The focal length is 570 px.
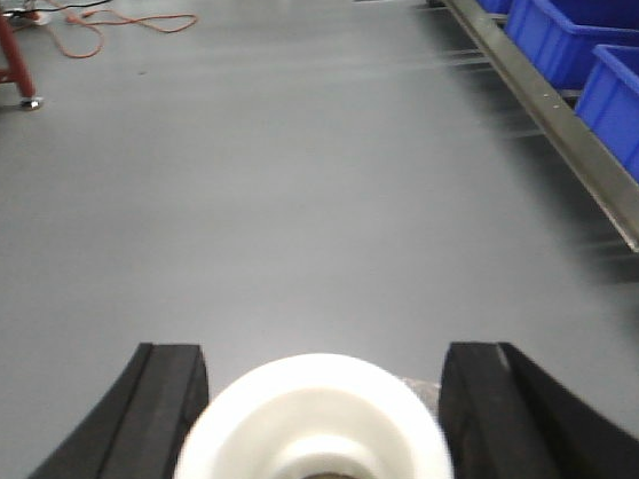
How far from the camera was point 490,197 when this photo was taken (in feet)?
5.369

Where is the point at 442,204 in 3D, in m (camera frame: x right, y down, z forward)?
(0.355, -0.101, 1.628)

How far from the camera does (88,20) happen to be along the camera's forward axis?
2.788 metres

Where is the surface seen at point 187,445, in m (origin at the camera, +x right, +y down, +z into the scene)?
(-0.023, 0.035, 0.099)

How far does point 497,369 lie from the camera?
109 millimetres

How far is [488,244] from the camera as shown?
1.508 meters

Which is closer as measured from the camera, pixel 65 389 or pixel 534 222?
pixel 65 389

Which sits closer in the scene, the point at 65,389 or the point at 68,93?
the point at 65,389

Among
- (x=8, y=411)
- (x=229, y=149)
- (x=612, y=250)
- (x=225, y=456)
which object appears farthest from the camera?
(x=229, y=149)

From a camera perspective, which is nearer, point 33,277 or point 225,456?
point 225,456

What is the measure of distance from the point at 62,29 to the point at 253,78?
1019 millimetres

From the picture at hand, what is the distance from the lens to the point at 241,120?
82.30 inches

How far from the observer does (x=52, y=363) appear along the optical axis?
52.06 inches

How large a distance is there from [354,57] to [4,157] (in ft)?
4.882

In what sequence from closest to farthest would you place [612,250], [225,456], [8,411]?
[225,456], [8,411], [612,250]

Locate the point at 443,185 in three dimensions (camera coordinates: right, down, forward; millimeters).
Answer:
(370, -162, 1678)

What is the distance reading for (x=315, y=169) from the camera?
181.0 cm

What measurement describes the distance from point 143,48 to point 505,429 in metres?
2.835

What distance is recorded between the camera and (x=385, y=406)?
0.108 metres

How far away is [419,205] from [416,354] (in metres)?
0.447

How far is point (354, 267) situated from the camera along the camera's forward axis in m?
1.516

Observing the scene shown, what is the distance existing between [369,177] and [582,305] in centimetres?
70.3

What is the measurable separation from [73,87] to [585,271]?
2040 mm
